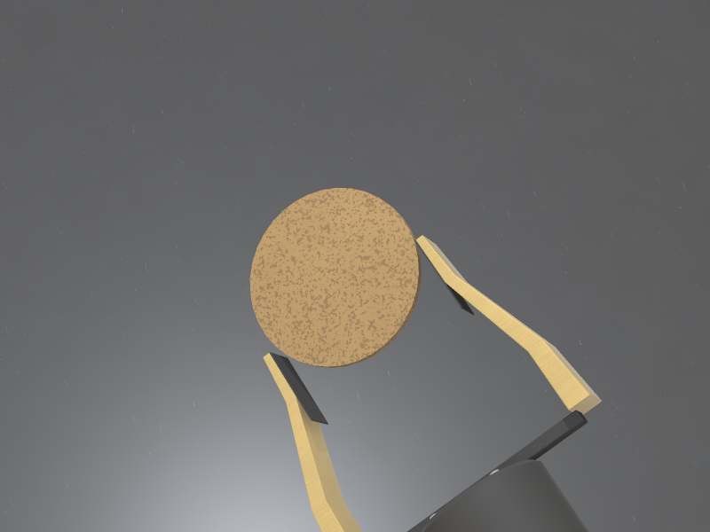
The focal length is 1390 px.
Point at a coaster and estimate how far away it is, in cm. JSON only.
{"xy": [335, 277], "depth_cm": 69.0}
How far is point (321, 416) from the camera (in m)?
0.688
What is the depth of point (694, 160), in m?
1.709
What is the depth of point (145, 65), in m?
1.834
